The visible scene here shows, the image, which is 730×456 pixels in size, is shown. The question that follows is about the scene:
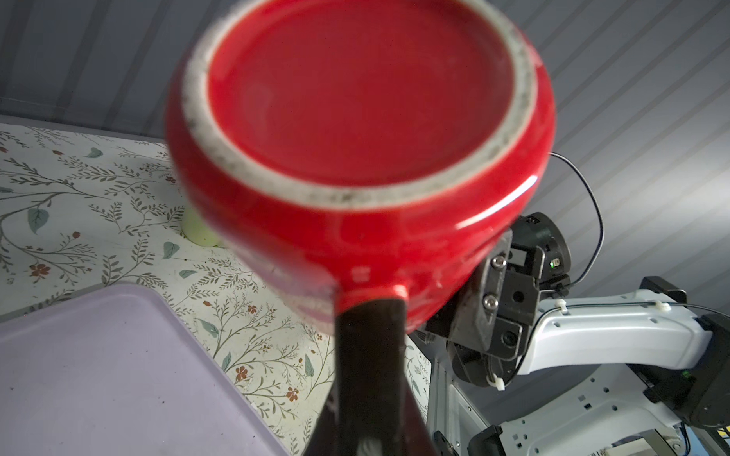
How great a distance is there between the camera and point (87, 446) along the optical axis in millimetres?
205

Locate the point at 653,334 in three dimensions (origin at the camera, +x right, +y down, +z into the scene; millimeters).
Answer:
(274, 94, 244)

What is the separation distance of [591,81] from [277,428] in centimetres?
78.5

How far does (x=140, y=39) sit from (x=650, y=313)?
692mm

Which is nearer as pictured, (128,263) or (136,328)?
(136,328)

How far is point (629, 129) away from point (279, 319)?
2.455 ft

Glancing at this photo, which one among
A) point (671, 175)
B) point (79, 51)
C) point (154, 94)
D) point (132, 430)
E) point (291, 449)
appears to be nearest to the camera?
point (132, 430)

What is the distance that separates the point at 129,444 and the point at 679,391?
1.716 ft

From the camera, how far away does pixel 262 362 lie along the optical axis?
356mm

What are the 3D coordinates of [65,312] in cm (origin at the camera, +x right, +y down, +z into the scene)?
(-27.3, 7.2, 24.4)

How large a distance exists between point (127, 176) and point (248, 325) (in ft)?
0.879

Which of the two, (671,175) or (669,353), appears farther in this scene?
(671,175)

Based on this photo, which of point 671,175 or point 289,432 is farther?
point 671,175

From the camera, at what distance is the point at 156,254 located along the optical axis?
13.60 inches

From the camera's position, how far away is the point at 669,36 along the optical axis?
1.582 feet

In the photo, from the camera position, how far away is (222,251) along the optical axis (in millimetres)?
426

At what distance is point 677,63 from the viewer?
484 millimetres

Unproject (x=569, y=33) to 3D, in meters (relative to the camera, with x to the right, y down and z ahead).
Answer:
(0.413, -0.368, 0.527)

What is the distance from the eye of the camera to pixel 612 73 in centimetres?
51.5

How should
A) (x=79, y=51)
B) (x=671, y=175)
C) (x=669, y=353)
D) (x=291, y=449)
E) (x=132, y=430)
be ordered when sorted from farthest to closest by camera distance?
(x=671, y=175), (x=79, y=51), (x=291, y=449), (x=669, y=353), (x=132, y=430)

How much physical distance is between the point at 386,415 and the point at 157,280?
0.376 metres

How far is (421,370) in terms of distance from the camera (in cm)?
62.3

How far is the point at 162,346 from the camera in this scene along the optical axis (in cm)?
28.2
